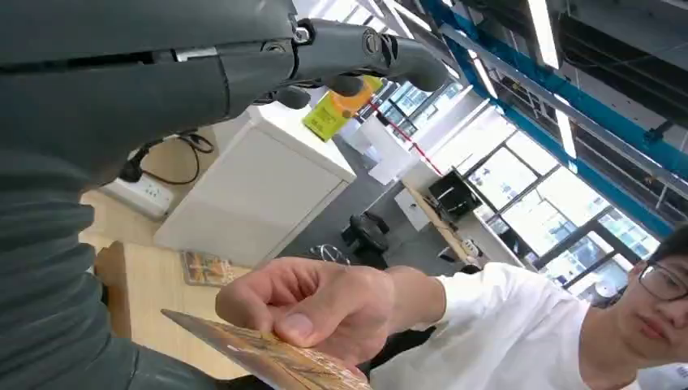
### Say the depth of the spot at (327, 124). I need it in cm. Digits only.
52.5

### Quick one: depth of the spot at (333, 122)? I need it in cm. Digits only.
52.5

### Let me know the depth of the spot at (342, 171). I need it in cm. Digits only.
52.2

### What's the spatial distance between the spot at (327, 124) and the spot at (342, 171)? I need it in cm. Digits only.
7.5

